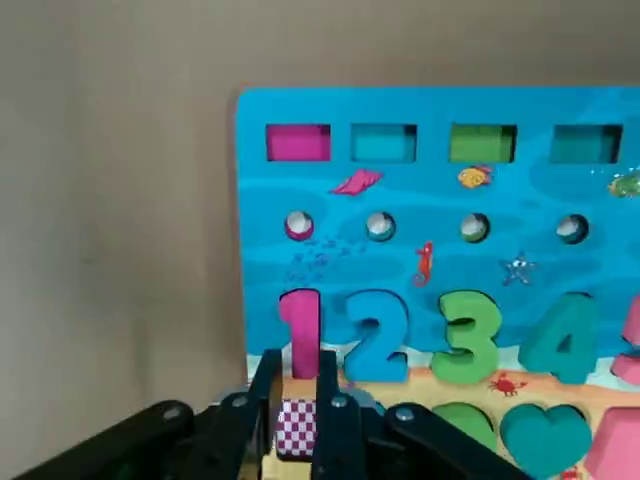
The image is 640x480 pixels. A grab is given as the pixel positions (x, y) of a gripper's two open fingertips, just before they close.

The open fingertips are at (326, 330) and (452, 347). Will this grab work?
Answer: No

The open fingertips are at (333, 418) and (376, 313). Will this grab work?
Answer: No

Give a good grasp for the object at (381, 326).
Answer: [[370, 406], [373, 252]]

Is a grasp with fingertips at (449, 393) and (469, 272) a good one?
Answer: Yes

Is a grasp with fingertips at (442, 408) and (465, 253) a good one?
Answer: Yes

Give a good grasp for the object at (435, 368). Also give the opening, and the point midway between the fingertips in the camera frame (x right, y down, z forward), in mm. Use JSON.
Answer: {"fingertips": [[459, 403], [471, 261]], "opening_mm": 65, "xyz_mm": [60, 38, 163]}

